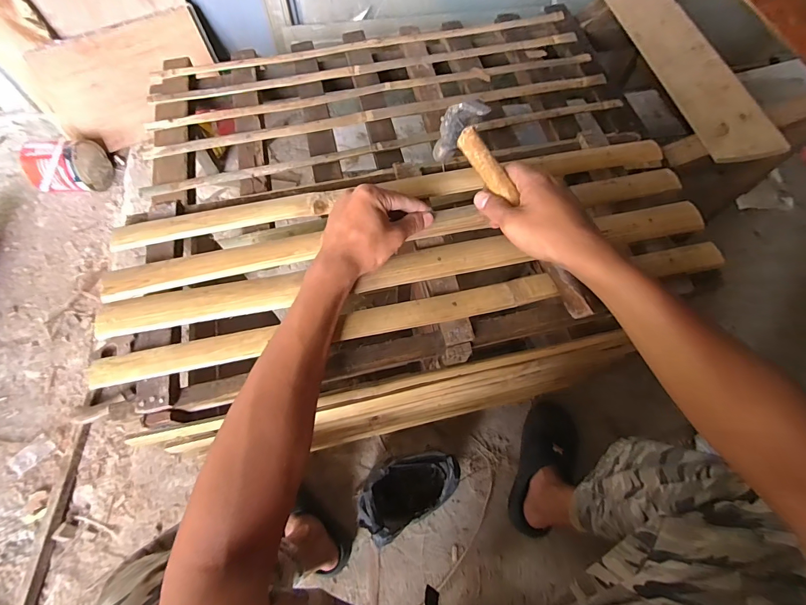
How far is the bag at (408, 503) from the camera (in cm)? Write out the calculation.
Edges: (359, 526), (454, 456)
Real span ≈ 24.5 cm
Span in pixels = √((454 − 359)² + (526 − 456)²) = 118 px
Focal length ≈ 380 px
Distance = focal length × real span / span in pixels = 380 × 24.5 / 118 = 78.9 cm
